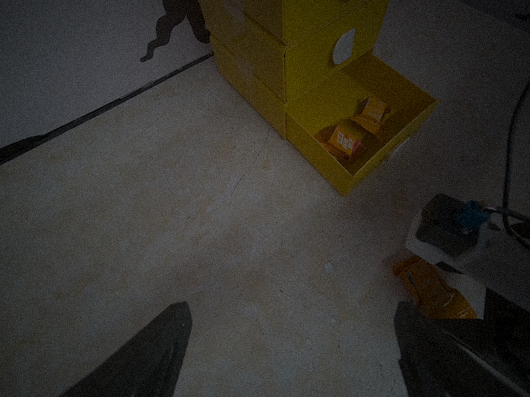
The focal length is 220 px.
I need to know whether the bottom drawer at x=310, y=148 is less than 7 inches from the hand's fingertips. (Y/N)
N.
